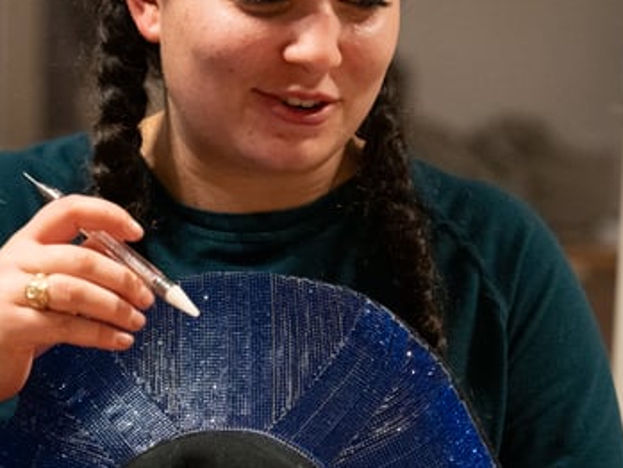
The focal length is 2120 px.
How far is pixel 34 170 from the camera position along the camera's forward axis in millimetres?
1594

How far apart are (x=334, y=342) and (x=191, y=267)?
7.9 inches

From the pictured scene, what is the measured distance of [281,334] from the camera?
1380 mm

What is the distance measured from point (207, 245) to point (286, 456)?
0.25 m

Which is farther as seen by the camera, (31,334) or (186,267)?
(186,267)

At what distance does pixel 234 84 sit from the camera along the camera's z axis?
1.45 m

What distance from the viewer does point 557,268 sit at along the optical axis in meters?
1.58

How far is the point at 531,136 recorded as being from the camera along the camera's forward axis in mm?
4991

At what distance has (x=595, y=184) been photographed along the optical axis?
397 cm

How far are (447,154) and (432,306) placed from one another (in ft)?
7.56

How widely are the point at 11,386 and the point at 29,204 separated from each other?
0.31m

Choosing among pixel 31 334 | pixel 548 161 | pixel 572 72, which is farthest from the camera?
pixel 572 72

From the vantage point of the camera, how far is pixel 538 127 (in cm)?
627

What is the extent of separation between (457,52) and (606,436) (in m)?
5.70

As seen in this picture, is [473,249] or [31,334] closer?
[31,334]

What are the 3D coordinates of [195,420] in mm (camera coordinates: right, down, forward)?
(-75, 120, 1359)

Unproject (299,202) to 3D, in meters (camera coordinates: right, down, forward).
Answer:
(-0.01, -0.02, 1.57)

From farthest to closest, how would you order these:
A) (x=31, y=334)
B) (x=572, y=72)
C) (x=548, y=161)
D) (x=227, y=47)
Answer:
(x=572, y=72), (x=548, y=161), (x=227, y=47), (x=31, y=334)

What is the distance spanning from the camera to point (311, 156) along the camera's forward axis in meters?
1.47

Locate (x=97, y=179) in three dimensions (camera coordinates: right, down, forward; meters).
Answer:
(-0.16, -0.04, 1.56)

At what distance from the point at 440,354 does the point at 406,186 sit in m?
0.14

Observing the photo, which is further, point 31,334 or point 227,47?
point 227,47

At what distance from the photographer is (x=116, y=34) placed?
1627 mm
